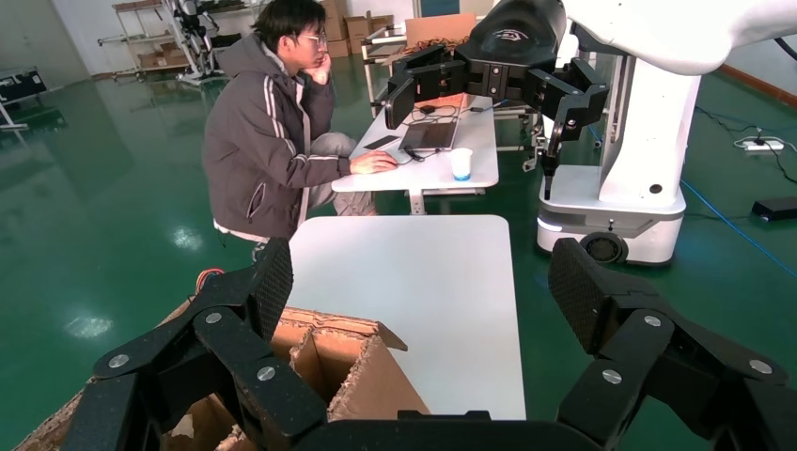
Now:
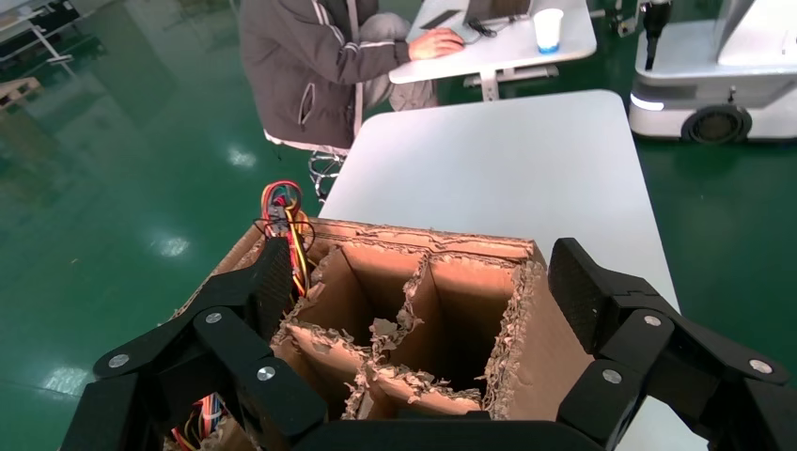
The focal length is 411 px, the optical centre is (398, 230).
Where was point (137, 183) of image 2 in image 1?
[70, 256]
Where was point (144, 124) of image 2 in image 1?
[91, 198]
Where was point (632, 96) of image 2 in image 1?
[538, 218]
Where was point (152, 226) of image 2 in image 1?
[75, 303]
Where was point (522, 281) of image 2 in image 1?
[365, 348]
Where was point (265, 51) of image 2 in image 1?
[225, 151]
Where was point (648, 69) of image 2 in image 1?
[546, 198]
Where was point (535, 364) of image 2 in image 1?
[364, 402]
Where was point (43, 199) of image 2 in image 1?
out of view
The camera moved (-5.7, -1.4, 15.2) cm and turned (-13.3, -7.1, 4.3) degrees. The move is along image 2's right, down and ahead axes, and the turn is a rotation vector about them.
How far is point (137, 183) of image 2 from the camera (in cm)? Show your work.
Same point in image 1: (70, 256)
Lens distortion: small
Corrected for the turn = (70, 256) rotated by (13.3, 7.1, -4.3) degrees = (144, 183)
Shift in x = 144 - 137 = 7 px, too small to triangulate
Depth by eye ≈ 255.8 cm
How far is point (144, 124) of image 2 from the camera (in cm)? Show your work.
Same point in image 1: (91, 198)
Lens distortion: small
Corrected for the turn = (91, 198) rotated by (13.3, 7.1, -4.3) degrees = (150, 126)
Shift in x = 150 - 144 = 6 px, too small to triangulate
Depth by eye ≈ 311.0 cm
